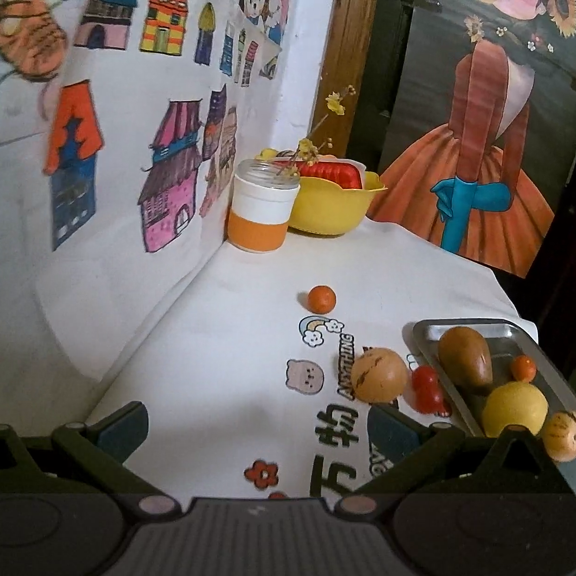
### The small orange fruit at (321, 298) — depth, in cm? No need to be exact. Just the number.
34

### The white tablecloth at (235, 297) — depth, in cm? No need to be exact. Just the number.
35

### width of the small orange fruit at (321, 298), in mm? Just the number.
31

